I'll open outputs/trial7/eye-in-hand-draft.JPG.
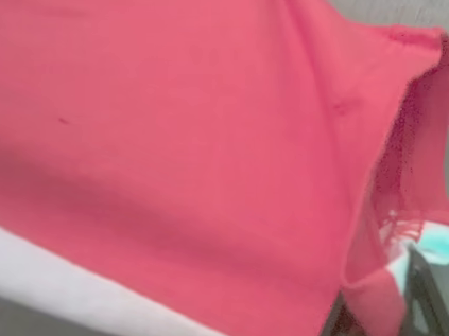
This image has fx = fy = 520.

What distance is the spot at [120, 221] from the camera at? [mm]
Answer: Somewhere near 171 millimetres.
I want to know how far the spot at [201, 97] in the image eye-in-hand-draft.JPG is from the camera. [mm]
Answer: 202 millimetres or so.
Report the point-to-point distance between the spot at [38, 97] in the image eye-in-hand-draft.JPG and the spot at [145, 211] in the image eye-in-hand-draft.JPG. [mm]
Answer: Estimated: 64 millimetres.
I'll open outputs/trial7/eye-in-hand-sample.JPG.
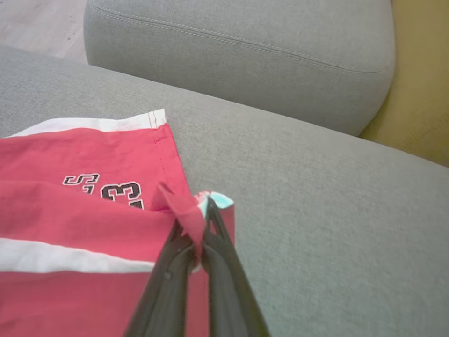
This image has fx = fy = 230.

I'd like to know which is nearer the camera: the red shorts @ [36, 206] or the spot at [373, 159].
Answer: The red shorts @ [36, 206] is nearer.
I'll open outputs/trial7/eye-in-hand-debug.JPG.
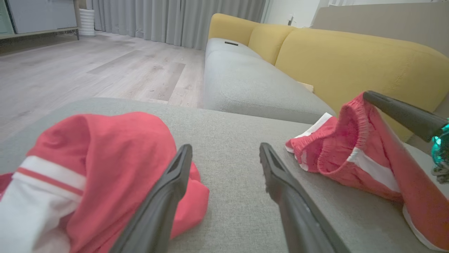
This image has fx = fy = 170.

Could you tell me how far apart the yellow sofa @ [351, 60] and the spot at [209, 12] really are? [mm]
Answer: approx 3151 millimetres
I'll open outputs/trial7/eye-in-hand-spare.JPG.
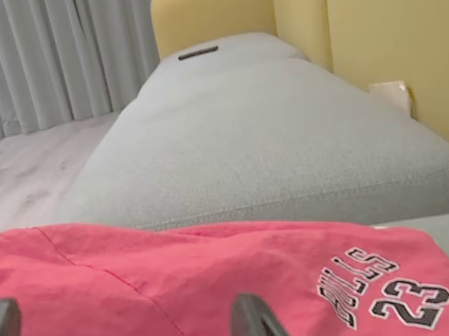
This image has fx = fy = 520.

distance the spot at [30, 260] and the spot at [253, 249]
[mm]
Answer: Somewhere around 120 millimetres.
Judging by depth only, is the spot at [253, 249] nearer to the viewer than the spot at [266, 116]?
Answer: Yes
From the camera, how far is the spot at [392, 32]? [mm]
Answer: Roughly 1045 millimetres from the viewpoint.
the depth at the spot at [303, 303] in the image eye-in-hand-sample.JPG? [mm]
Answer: Depth: 175 millimetres.
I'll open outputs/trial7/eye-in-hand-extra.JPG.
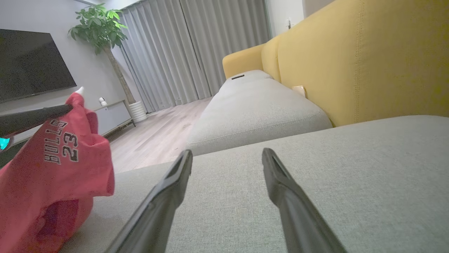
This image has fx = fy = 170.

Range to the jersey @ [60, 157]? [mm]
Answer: I'd say 222 millimetres.
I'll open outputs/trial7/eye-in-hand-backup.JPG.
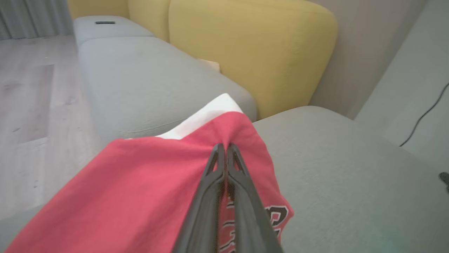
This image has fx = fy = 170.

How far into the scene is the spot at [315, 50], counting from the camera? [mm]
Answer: The spot at [315, 50] sits about 640 millimetres away.
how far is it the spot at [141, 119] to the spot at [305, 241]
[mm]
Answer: Looks like 476 millimetres.
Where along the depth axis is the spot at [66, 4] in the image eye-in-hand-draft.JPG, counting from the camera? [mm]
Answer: The spot at [66, 4] in the image eye-in-hand-draft.JPG sits about 230 millimetres away.
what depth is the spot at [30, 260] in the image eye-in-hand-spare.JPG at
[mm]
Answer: Depth: 263 millimetres.
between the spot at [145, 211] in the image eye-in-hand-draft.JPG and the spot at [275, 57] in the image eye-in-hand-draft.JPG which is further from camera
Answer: The spot at [275, 57] in the image eye-in-hand-draft.JPG is further.
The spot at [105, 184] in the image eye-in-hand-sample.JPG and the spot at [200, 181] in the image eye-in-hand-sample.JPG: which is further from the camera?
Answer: Probably the spot at [200, 181] in the image eye-in-hand-sample.JPG.
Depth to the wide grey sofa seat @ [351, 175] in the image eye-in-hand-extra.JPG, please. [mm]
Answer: It's 241 millimetres away.
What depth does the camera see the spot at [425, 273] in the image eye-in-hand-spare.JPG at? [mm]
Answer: 298 millimetres.
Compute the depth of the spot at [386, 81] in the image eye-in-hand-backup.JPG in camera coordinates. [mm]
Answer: I'd estimate 828 millimetres.
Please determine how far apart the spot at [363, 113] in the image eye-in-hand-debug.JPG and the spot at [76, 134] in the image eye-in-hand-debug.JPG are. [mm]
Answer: The distance is about 289 millimetres.
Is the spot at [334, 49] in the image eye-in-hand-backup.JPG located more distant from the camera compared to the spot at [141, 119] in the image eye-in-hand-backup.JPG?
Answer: Yes
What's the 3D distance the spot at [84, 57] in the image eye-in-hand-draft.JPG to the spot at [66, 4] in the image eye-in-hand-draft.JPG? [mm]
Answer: approx 28 millimetres
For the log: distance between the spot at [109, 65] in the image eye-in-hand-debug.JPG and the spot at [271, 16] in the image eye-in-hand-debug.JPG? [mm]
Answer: Around 2497 millimetres, point to point.
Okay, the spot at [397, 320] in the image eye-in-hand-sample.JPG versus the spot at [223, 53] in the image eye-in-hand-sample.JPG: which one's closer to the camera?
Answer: It looks like the spot at [397, 320] in the image eye-in-hand-sample.JPG is nearer.
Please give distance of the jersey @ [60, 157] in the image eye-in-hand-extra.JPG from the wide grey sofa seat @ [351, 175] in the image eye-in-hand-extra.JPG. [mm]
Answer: Straight line: 398 millimetres.
